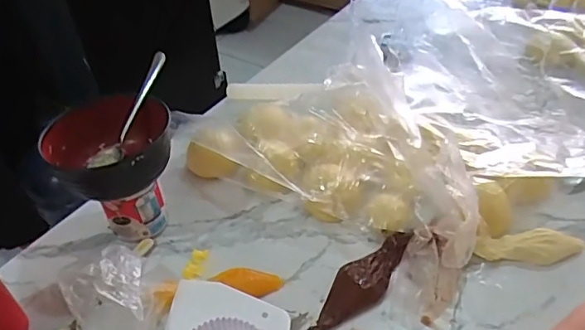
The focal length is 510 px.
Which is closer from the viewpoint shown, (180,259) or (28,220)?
(180,259)

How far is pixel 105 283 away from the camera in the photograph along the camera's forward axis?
49.5cm

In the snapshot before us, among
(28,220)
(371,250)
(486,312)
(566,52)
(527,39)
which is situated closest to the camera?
(486,312)

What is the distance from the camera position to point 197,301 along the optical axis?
53.9cm

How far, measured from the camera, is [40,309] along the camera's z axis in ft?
1.875

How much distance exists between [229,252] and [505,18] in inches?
26.10

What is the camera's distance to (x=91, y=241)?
0.637m

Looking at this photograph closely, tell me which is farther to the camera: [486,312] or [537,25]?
[537,25]

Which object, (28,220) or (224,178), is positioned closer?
(224,178)

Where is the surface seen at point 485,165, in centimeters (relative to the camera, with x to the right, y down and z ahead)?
(23.7, 0.1, 62.6)

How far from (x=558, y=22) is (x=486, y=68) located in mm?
239

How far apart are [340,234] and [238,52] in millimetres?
2092

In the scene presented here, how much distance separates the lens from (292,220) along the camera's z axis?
0.648 metres

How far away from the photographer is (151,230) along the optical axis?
628 millimetres

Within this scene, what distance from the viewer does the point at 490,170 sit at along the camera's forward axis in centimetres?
61.7

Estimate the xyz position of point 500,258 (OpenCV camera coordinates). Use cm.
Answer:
(23.5, 10.5, 57.9)

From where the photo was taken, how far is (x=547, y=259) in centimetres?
57.2

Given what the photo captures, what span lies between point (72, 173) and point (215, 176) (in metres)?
0.197

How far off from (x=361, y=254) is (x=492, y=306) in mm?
150

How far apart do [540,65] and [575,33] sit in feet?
0.359

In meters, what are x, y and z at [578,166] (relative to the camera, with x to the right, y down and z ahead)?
(0.348, 0.002, 0.622)

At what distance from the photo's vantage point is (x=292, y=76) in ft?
3.096

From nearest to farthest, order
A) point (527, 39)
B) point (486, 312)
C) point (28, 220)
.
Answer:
point (486, 312), point (527, 39), point (28, 220)
